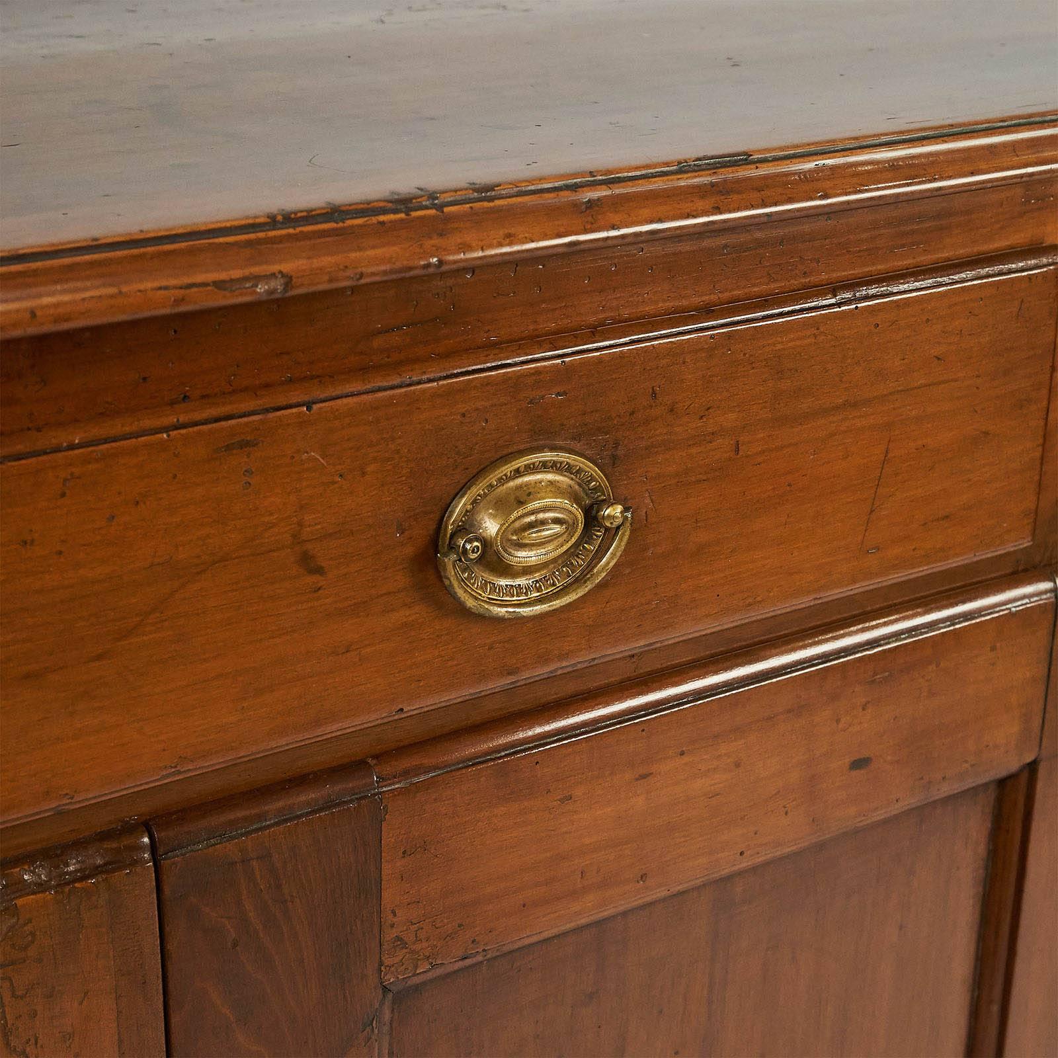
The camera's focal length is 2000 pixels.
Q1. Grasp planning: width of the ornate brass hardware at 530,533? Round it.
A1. Close to 7 cm.

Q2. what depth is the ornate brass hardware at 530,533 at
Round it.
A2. I'd estimate 77 cm.

